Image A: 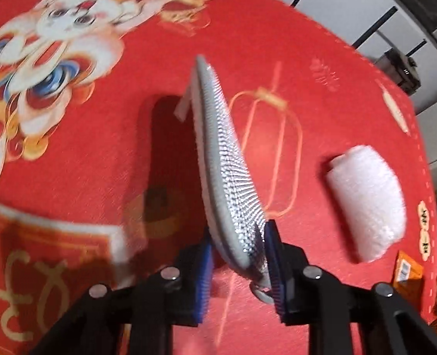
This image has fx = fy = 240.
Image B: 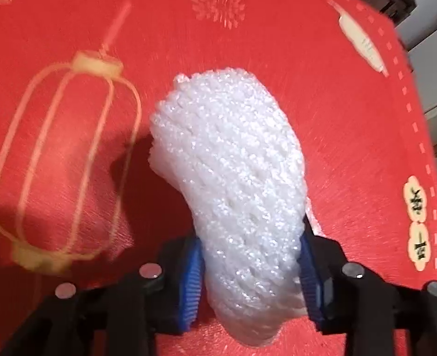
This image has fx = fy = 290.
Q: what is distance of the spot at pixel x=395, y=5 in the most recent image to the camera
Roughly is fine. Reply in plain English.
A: The distance from the camera to the spot at pixel x=395, y=5 in the most recent image is 803 millimeters.
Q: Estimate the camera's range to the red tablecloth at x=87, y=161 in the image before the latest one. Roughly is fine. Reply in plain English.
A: Seen from the camera, the red tablecloth at x=87, y=161 in the image before the latest one lies at a depth of 169 millimeters.
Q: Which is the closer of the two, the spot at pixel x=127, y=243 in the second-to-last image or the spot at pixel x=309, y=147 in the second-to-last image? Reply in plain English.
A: Of the spot at pixel x=127, y=243 in the second-to-last image and the spot at pixel x=309, y=147 in the second-to-last image, the camera is closer to the spot at pixel x=127, y=243 in the second-to-last image.
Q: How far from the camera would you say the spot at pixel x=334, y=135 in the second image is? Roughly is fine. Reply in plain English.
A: The camera is separated from the spot at pixel x=334, y=135 in the second image by 258 millimeters.
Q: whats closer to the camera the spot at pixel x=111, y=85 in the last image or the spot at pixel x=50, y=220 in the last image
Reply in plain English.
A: Weighing the spot at pixel x=111, y=85 in the last image against the spot at pixel x=50, y=220 in the last image for camera distance, the nearer is the spot at pixel x=50, y=220 in the last image.
